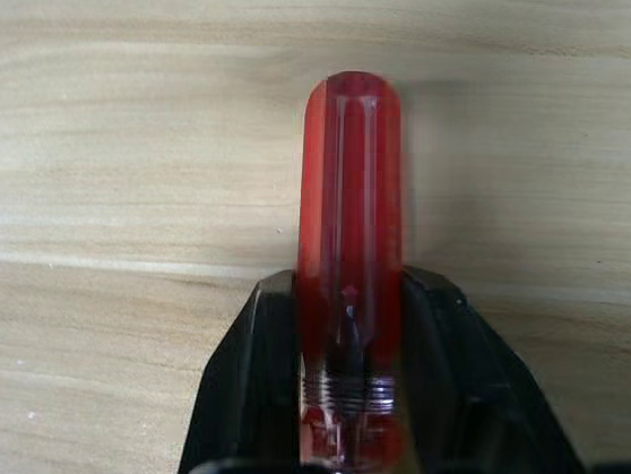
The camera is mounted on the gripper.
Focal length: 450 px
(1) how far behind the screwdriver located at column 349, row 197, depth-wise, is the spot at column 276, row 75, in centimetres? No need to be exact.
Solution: 4
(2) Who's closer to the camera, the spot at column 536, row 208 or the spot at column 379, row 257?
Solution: spot at column 379, row 257
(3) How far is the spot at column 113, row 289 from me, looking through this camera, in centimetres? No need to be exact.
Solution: 12
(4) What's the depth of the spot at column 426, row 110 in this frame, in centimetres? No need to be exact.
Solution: 12
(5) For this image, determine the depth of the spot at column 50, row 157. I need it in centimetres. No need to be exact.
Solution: 13
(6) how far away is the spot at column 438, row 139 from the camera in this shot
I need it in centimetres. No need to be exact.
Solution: 12
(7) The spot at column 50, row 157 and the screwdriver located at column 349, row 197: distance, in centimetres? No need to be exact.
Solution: 9
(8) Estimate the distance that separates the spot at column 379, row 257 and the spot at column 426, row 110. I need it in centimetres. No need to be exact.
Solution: 5
